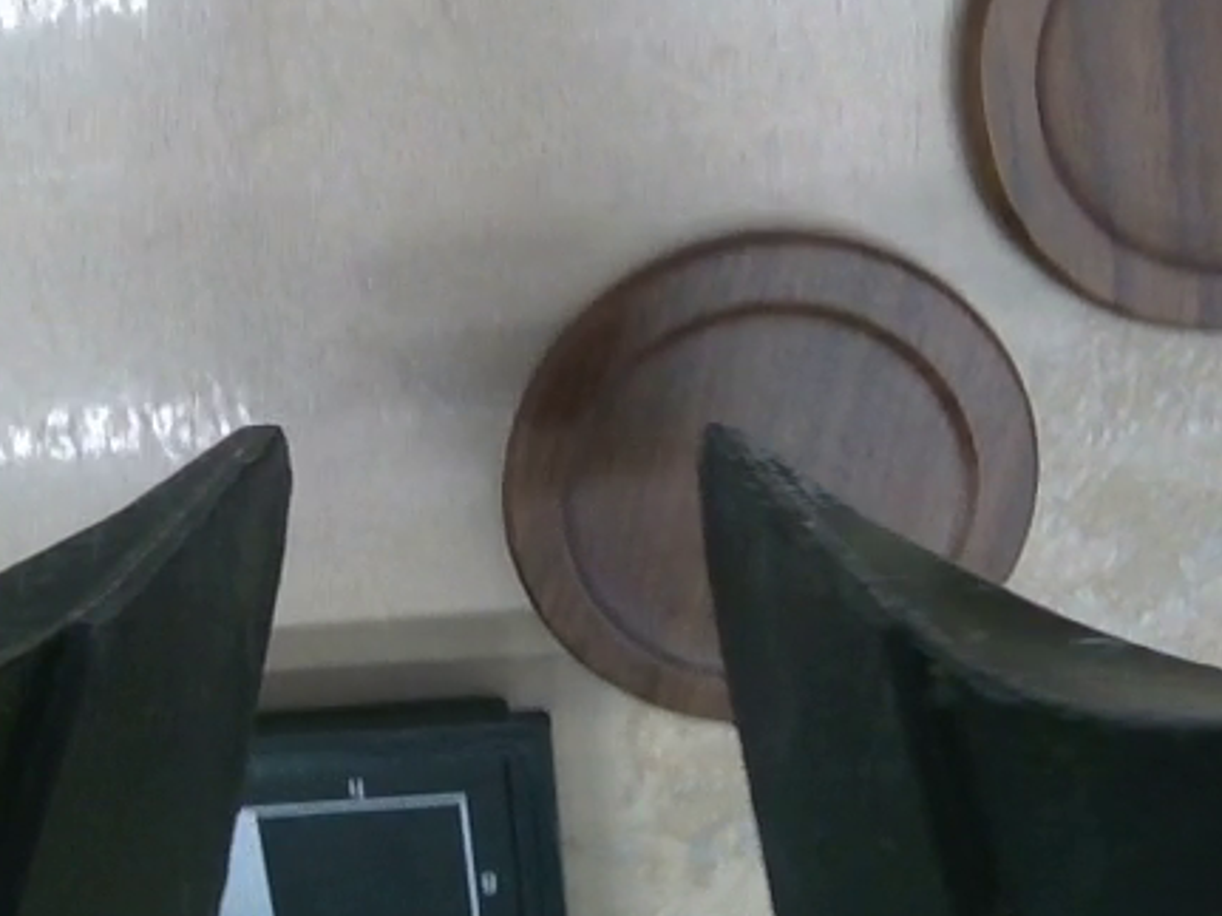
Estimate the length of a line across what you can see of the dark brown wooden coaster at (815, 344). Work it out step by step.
Physical size ≈ 9.0 cm
Edges: (521, 577), (994, 336)
Size in the image = √((994 - 521)² + (577 - 336)²) = 531 px
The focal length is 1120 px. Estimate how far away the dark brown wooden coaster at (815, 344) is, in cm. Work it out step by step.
Distance = focal length × physical size / size in the image = 1120 × 9.0 / 531 = 19.0 cm
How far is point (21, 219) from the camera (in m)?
0.18
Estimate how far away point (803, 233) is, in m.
0.18
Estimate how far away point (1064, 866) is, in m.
0.06
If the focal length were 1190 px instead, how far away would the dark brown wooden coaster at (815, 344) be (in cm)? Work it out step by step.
Distance = focal length × physical size / size in the image = 1190 × 9.0 / 531 = 20.2 cm
